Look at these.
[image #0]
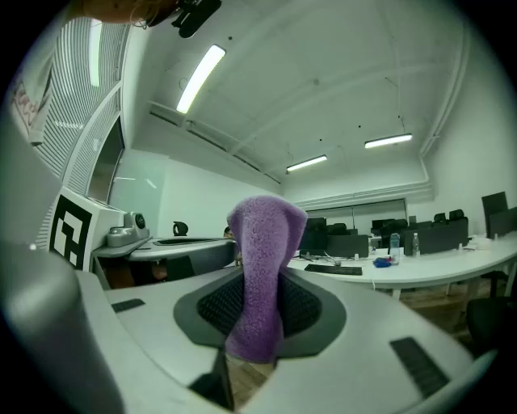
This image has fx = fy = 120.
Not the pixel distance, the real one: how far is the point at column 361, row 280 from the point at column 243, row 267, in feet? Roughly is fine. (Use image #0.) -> 3 ft
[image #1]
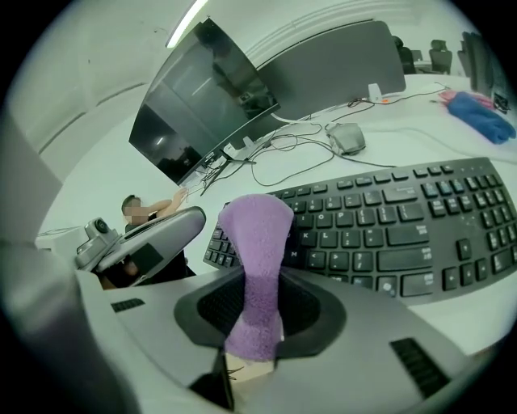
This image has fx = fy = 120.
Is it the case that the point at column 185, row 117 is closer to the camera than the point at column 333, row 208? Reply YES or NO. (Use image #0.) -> YES
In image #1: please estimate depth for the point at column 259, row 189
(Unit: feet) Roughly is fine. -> 1 ft
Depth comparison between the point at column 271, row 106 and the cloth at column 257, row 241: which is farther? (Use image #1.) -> the point at column 271, row 106
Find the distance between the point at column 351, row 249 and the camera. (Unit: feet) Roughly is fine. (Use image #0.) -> 4 ft
